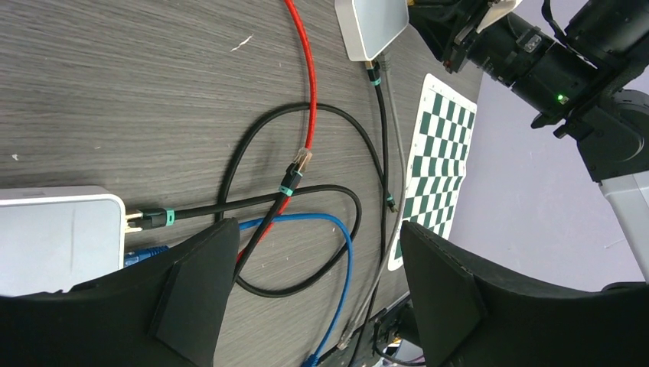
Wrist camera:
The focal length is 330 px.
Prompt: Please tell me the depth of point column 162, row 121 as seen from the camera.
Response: 22.1 centimetres.

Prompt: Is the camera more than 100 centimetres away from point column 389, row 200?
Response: No.

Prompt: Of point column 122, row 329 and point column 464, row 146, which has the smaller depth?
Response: Point column 122, row 329.

